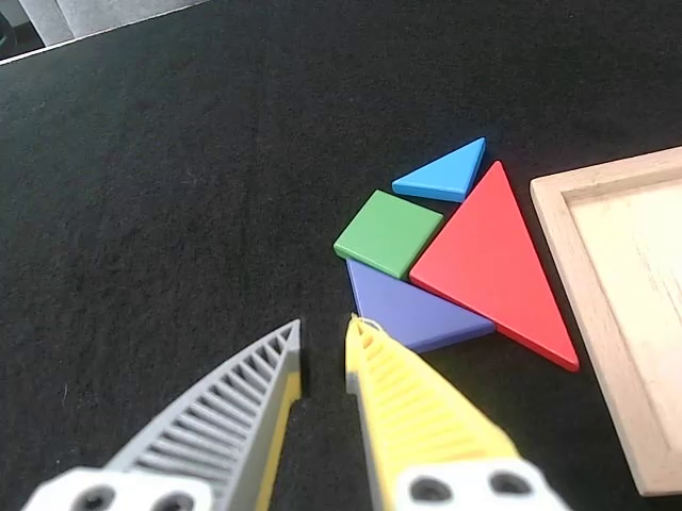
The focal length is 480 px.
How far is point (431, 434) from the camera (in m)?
0.088
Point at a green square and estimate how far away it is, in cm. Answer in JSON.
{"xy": [391, 229], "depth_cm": 20.7}
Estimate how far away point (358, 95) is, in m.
0.275
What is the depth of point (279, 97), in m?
0.293
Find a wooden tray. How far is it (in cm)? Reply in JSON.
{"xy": [610, 215], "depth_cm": 19.1}
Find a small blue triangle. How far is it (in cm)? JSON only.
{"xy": [445, 178], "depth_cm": 21.8}
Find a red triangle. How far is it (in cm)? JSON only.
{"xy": [482, 265], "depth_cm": 19.0}
